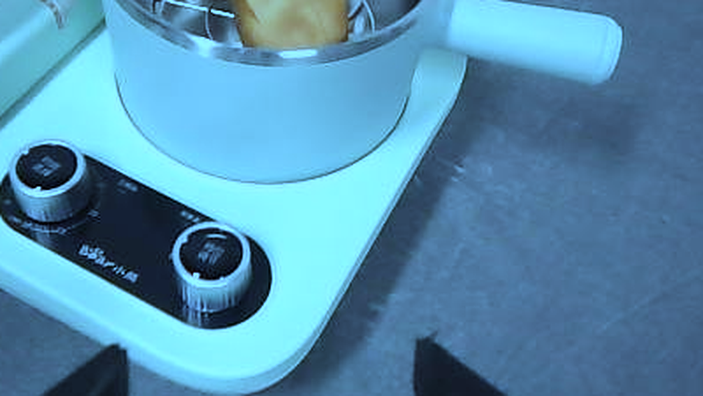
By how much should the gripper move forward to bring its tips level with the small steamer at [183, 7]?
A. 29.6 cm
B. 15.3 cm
A
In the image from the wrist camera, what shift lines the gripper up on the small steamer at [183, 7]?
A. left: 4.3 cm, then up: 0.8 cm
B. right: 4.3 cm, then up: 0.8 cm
A
